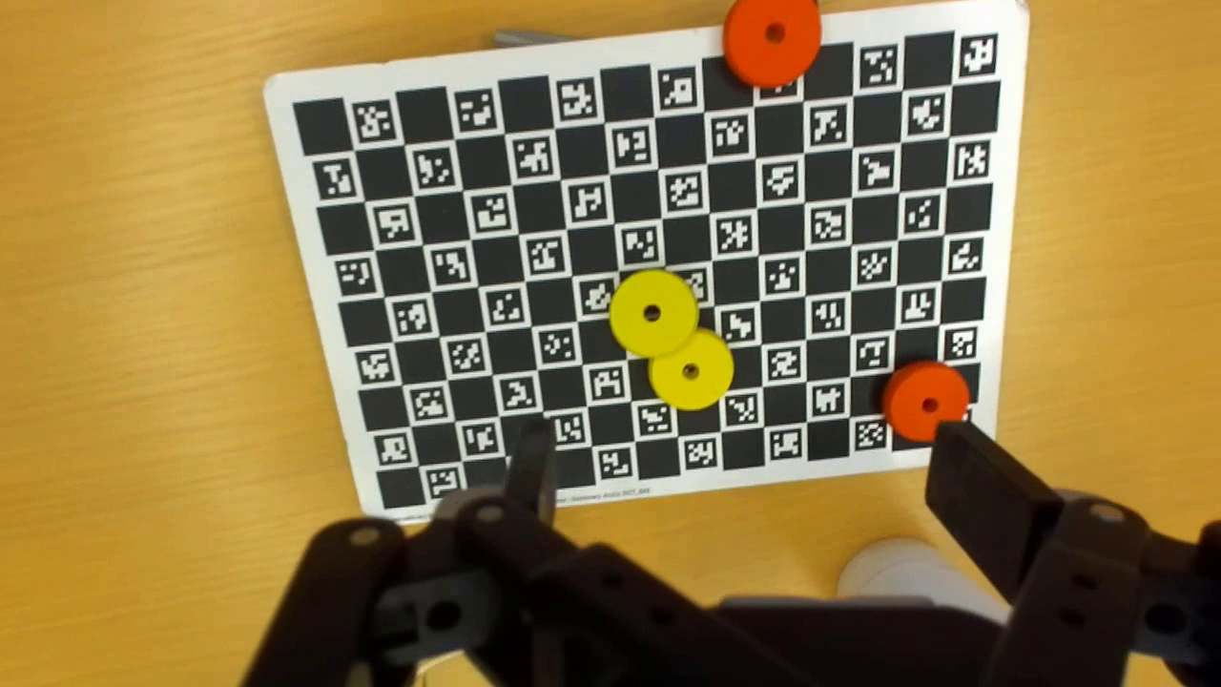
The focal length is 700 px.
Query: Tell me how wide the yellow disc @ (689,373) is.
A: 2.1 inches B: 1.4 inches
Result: B
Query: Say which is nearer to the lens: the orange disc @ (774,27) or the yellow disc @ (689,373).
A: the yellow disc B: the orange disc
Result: B
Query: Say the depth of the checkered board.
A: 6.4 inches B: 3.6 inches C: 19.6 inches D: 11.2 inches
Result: D
